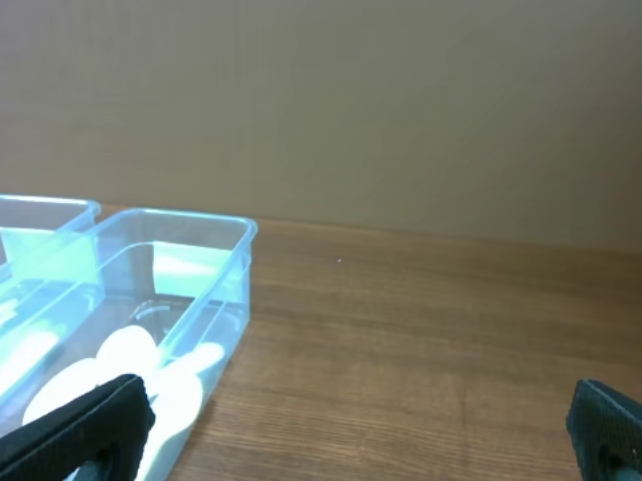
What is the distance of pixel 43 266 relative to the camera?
0.360 metres

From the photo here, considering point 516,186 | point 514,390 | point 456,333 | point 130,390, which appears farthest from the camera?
point 516,186

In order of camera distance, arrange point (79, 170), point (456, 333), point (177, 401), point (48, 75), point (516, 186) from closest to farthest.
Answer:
1. point (177, 401)
2. point (456, 333)
3. point (516, 186)
4. point (48, 75)
5. point (79, 170)

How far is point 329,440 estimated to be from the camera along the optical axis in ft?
0.999

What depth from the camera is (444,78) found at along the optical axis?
0.527 m

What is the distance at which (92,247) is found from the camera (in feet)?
1.269

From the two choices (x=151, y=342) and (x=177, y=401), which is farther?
(x=151, y=342)

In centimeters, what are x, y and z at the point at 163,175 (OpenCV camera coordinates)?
(-22.9, -9.6, 65.9)

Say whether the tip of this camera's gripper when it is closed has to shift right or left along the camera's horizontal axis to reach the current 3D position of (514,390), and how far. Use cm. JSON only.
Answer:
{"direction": "right", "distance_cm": 15.2}

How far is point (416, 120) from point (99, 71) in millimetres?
428

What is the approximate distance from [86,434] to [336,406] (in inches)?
10.86

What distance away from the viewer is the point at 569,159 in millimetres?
543

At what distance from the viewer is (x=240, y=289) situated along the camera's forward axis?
1.387ft

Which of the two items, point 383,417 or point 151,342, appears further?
point 151,342

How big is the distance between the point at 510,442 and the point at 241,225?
277 mm

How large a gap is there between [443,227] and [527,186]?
12.7 centimetres

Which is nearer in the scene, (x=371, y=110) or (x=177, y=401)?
(x=177, y=401)

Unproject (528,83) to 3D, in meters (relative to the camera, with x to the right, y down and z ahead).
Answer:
(0.257, -0.194, 0.513)

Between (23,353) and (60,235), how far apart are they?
101 mm

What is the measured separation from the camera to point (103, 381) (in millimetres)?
333

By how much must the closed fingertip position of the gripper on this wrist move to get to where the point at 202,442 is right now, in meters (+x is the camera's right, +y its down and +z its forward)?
(-0.088, 0.104, 0.209)

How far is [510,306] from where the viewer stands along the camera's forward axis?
1.499 ft

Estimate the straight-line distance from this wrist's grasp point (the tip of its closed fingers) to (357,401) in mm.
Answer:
260

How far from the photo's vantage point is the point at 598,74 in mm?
494

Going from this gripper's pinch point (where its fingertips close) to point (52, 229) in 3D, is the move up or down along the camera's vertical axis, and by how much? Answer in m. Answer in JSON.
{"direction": "up", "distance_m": 0.046}

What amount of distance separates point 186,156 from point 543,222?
51.6cm

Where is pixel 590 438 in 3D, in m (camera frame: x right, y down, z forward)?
(0.054, 0.040, 0.083)
